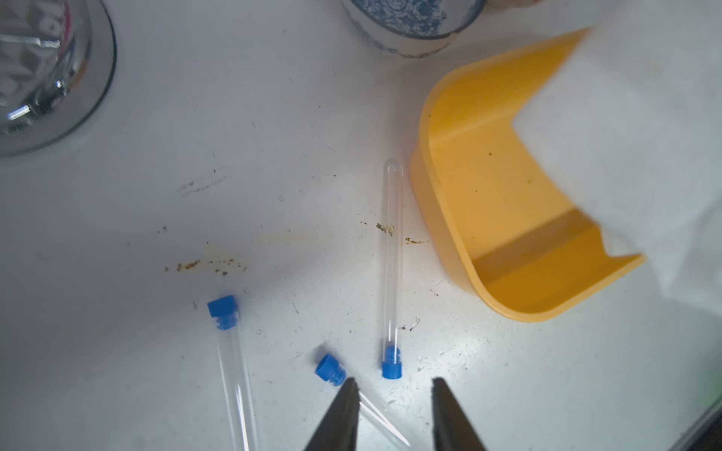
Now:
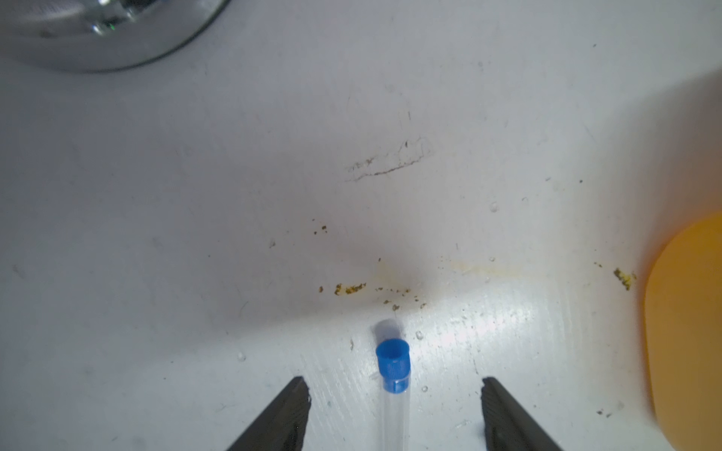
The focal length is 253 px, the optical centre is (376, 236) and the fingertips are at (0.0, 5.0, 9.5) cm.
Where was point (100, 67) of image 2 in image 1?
[14, 149]
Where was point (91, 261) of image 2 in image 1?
out of view
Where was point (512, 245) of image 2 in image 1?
[300, 220]
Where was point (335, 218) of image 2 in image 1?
[172, 221]
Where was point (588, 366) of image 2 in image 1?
[381, 293]
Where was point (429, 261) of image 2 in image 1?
[243, 238]
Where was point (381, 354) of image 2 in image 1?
[213, 304]
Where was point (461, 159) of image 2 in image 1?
[252, 174]
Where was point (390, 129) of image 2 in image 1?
[201, 164]
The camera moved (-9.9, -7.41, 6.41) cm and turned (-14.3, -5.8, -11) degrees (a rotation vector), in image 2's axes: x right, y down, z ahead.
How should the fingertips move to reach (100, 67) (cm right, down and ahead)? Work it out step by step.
Match in image 1: (14, 149)
Lens distortion: small
With the camera's turn undone = (14, 149) rotated by (14.3, 5.8, 11) degrees = (64, 18)
Parallax in y = 18 - 67 = -49 px
Pixels from centre = 18 - 236 = -218 px
Depth = (focal length * move down - pixels from centre * move ahead) / parallax = (253 * (-7.41) - (-218) * 6.41) / (-49) = (-1874.73 - (-1397.38)) / (-49) = -477.35 / (-49) = 9.7 cm
Right of the camera: about -10.6 cm
Down from the camera: about -6.1 cm
Offset = (right, down, depth) - fingertips = (-10.6, -6.1, 9.7) - (0.0, 5.0, 9.5) = (-10.6, -11.1, 0.2) cm
If I closed now, would that point be between the fingertips? no
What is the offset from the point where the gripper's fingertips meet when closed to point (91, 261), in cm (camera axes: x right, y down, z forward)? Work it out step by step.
Match in image 1: out of view, so can't triangulate
Estimated depth: about 11.2 cm
Right of the camera = (x - centre x) * depth / focal length = (91 - 376) * 11.2 / 253 = -12.6 cm
Down from the camera = (y - centre y) * depth / focal length = (261 - 236) * 11.2 / 253 = 1.1 cm
Offset = (right, down, depth) - fingertips = (-12.6, 1.1, 11.2) - (0.0, 5.0, 9.5) = (-12.6, -3.9, 1.7) cm
If I closed now, would that point be between the fingertips? no
